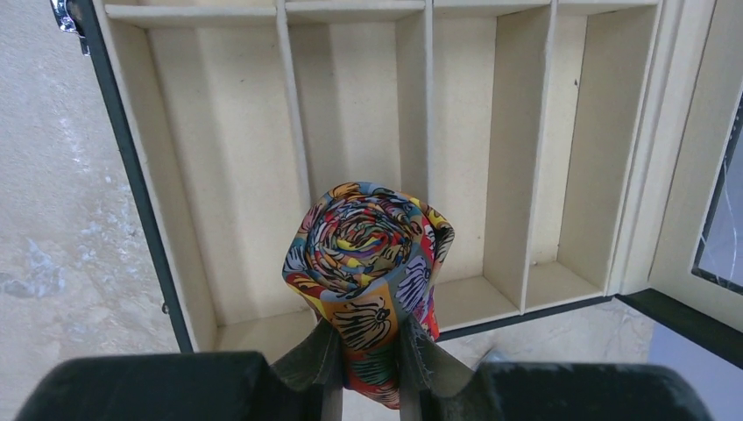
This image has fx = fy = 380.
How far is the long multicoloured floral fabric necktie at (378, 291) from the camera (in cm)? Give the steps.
Real size ≈ 5.9 cm
Opposite edges: (289, 250), (434, 318)
Size in the image = sqrt((434 - 289)^2 + (318 - 250)^2) = 160 px
Distance = focal length * real size / size in the image = 380 * 5.9 / 160 = 14.0 cm
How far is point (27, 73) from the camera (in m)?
0.163
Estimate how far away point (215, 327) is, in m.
0.219
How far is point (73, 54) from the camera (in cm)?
16.5
